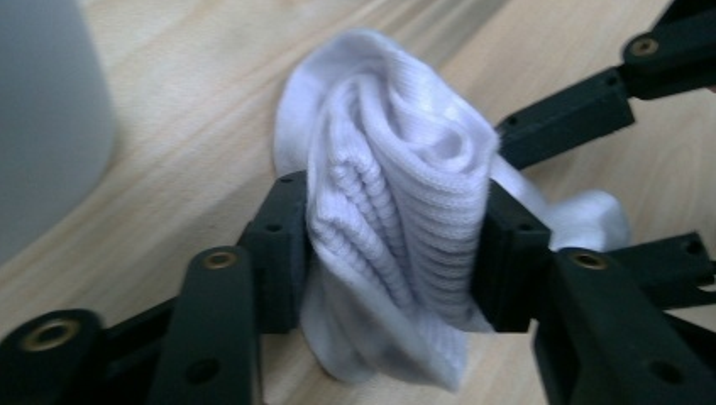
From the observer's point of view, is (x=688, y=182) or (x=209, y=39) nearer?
(x=209, y=39)

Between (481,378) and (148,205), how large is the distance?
0.12 m

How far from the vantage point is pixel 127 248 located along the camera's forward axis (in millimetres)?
94

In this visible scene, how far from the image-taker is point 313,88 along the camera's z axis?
9.9 cm

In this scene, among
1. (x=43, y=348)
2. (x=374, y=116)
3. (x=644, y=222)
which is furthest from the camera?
(x=644, y=222)

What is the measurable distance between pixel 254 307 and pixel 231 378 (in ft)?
0.05

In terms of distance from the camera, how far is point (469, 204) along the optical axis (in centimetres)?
6.8

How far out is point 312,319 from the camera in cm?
9.5

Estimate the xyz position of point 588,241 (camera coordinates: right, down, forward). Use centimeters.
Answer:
(5.0, 0.8, 8.0)

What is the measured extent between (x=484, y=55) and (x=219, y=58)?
4.28 inches

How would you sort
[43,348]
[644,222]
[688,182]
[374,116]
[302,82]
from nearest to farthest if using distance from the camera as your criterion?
[43,348] < [374,116] < [302,82] < [644,222] < [688,182]

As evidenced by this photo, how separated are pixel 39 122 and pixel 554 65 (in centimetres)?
19.2

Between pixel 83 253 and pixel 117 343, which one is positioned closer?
pixel 117 343

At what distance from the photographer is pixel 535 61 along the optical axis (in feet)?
0.56

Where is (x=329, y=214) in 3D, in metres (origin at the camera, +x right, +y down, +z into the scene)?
(-0.006, 0.002, 0.076)

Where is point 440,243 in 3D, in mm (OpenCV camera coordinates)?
(16, 8, 73)

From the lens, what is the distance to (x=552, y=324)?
6.0cm

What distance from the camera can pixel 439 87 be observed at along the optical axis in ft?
0.26

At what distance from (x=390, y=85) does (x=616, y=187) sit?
14.7 centimetres

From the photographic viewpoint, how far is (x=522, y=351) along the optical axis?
0.13 m

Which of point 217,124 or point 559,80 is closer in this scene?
point 217,124

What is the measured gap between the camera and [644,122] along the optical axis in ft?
0.62

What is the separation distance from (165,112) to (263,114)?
0.03 metres
